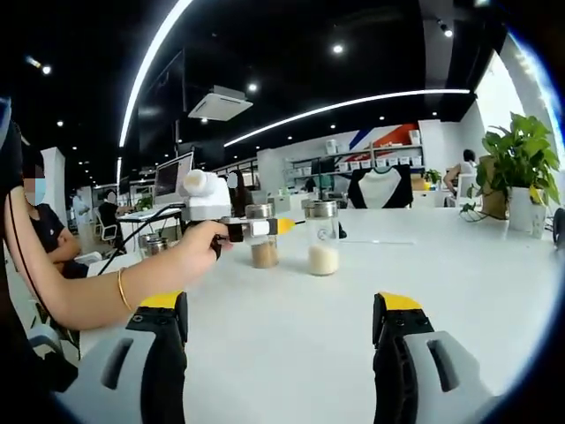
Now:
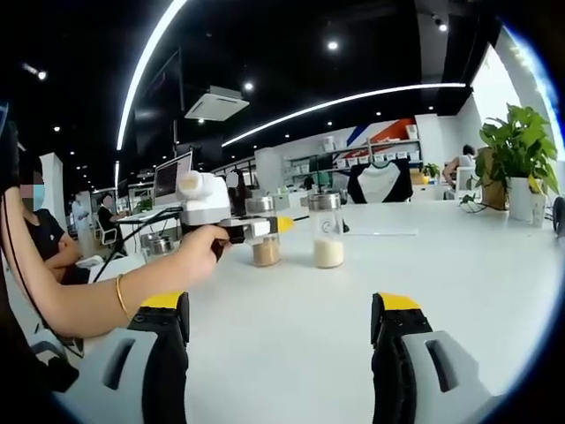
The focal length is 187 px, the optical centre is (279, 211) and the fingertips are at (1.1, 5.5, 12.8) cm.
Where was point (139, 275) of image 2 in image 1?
[140, 269]
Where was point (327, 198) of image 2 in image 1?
[324, 206]
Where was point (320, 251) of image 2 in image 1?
[315, 258]
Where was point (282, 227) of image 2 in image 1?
[282, 229]
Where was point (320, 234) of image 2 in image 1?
[317, 241]
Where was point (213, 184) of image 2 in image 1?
[215, 182]
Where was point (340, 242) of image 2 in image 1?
[336, 250]
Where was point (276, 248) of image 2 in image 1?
[274, 252]
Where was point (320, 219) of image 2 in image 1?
[316, 226]
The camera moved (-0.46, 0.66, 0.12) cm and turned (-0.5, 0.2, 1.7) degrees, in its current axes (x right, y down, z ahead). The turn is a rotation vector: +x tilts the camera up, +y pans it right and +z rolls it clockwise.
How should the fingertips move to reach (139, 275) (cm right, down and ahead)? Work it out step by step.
Match in image 1: (140, 269)
Lens distortion: too large to triangulate
Depth by eye ≈ 15.4 cm
Right of the camera ≈ -15.6 cm
Down from the camera ≈ 7.1 cm
From the fingertips = (right, down, depth) - fingertips = (-15.6, 7.1, 15.4) - (1.1, 5.5, 12.8) = (-16.7, 1.6, 2.6) cm
Would closing now pinch that exact spot? no
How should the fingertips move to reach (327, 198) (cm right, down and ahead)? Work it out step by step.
Match in image 1: (324, 206)
Lens distortion: small
Corrected for the turn = (324, 206) rotated by (0.5, -0.2, -1.7) degrees = (323, 203)
Parallax in y = 203 - 198 = 5 px, too small to triangulate
Depth by eye ≈ 27.7 cm
Right of the camera ≈ 7.3 cm
Down from the camera ≈ -2.0 cm
From the fingertips = (right, down, depth) - fingertips = (7.3, -2.0, 27.7) - (1.1, 5.5, 12.8) = (6.2, -7.5, 14.9) cm
Would closing now pinch that exact spot? no
